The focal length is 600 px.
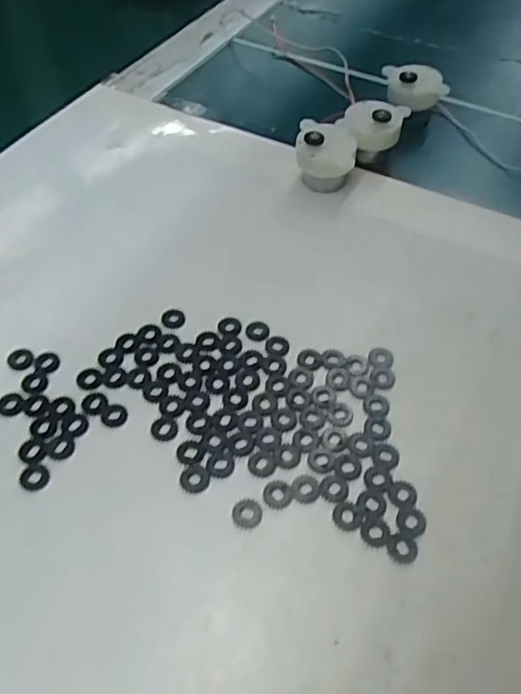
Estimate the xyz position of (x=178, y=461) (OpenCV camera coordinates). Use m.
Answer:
(-0.031, 0.043, 0.233)

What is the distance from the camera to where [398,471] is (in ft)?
0.75

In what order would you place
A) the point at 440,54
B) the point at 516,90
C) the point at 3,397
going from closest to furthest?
1. the point at 3,397
2. the point at 516,90
3. the point at 440,54

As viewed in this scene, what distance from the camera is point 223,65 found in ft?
1.39

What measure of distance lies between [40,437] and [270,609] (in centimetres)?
10.9

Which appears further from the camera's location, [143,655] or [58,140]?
[58,140]

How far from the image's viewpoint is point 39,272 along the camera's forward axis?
300mm

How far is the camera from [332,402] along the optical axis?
247mm

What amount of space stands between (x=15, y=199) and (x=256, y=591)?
242mm

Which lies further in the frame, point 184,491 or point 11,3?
point 11,3

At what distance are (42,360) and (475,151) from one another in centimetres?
26.9

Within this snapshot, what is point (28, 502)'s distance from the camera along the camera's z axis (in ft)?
0.74

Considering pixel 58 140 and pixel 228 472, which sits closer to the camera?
pixel 228 472

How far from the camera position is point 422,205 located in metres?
0.32

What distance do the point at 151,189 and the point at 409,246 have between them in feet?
0.47

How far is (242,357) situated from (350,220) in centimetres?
10.6

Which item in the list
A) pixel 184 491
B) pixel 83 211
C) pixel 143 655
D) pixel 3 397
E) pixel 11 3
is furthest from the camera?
pixel 11 3

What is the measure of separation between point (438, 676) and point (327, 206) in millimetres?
224

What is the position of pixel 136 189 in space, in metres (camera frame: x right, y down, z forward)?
(-0.069, -0.088, 0.332)

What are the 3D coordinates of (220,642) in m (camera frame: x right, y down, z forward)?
(-0.012, 0.094, 0.198)

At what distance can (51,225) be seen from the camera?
0.32 m

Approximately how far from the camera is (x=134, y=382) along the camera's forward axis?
255mm

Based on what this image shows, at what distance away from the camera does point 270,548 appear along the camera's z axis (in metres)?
0.21
